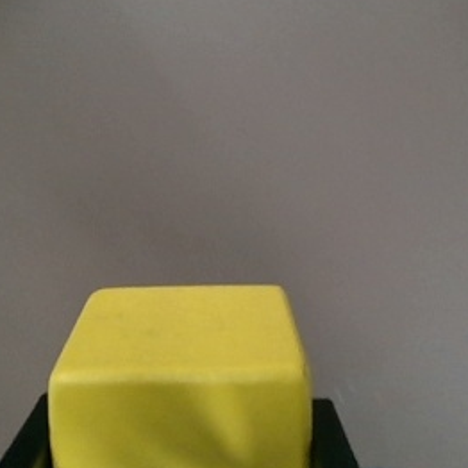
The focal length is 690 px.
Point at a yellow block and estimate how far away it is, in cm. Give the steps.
Position in the image: (181, 384)
Edges: (51, 445), (310, 439)
Size in pixels = √((310 − 51)² + (445 − 439)²) = 259 px
Real size ≈ 5.0 cm
Distance from the camera = focal length × real size / size in pixels = 690 × 5.0 / 259 = 13.3 cm
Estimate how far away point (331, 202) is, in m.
0.516
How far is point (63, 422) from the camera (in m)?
0.131
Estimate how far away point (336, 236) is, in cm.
52.0
